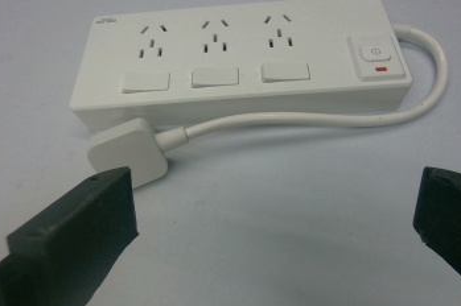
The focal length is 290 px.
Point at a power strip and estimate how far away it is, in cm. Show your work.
Position in the image: (188, 66)
Opposite edges: (80, 74), (399, 51)
Span in pixels = √((399 - 80)² + (74 - 51)²) = 320 px
Physical span ≈ 20.6 cm
Depth = focal length · physical span / span in pixels = 290 · 20.6 / 320 = 18.7 cm
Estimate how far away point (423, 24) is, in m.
0.226
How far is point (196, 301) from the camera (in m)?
0.146
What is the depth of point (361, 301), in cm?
14.2
